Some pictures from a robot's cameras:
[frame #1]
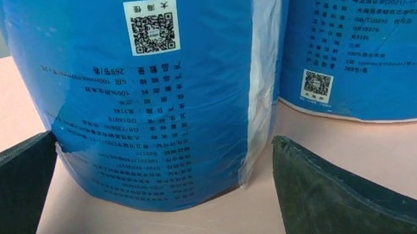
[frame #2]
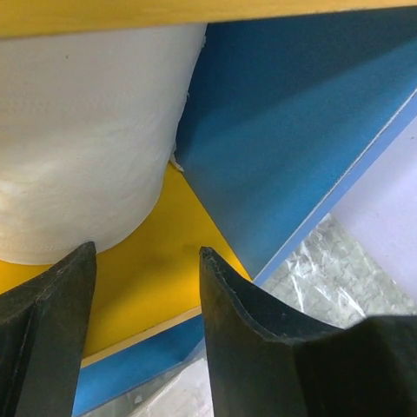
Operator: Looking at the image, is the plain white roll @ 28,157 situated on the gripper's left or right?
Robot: From what I can see, left.
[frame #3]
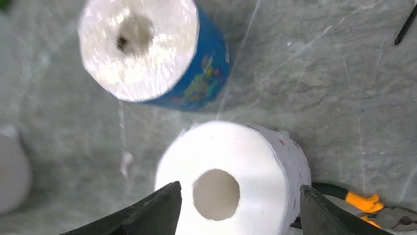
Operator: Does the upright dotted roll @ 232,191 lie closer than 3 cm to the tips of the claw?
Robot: No
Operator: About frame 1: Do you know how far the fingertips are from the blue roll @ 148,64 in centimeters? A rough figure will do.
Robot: It's 6 cm.
